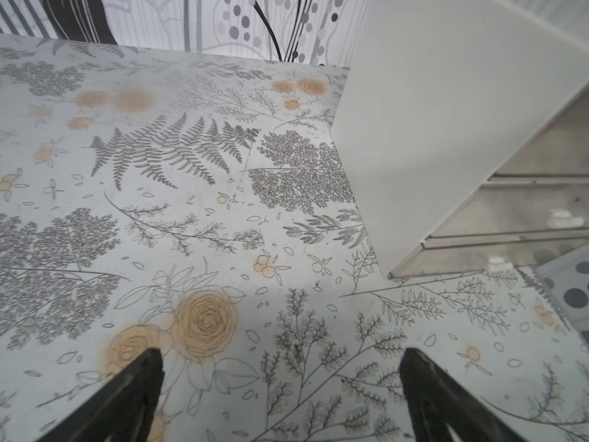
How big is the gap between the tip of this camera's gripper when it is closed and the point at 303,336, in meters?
0.07

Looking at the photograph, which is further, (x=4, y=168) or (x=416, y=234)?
(x=4, y=168)

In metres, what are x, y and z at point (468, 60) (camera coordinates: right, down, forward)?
(0.081, -0.070, 0.120)

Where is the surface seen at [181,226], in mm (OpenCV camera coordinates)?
(-88, 4, 187)

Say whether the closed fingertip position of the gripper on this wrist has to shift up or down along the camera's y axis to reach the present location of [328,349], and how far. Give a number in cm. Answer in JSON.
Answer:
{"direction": "down", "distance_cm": 2.6}

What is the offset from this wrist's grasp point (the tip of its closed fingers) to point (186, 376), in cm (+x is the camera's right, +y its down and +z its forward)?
(-5.7, 3.1, 4.1)

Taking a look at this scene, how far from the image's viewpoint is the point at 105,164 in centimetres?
20.6

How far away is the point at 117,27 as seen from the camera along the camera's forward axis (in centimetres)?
32.8

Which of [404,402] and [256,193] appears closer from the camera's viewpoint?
[404,402]

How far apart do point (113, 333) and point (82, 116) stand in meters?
0.21

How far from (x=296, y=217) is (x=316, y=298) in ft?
0.22

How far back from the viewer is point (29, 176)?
0.19m

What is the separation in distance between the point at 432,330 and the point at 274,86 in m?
0.30

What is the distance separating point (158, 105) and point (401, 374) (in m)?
0.30

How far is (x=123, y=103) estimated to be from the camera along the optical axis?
0.25 meters

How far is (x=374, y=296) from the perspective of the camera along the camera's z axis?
0.608 ft

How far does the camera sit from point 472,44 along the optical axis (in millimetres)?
117

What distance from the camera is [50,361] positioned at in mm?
128

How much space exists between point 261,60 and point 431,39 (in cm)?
27.7

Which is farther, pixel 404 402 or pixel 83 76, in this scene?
pixel 83 76

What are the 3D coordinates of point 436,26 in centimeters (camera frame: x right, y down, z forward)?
(7.5, -9.7, 13.7)

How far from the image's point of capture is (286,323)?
16.2cm

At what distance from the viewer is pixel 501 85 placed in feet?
0.35

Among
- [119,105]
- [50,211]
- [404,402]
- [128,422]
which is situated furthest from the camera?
[119,105]

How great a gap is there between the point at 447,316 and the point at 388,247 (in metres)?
0.06

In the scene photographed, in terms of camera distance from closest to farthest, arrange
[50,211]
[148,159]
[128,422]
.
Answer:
[128,422], [50,211], [148,159]

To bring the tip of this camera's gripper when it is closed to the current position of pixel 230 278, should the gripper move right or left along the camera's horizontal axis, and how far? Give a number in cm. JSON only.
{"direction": "left", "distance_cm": 4.1}
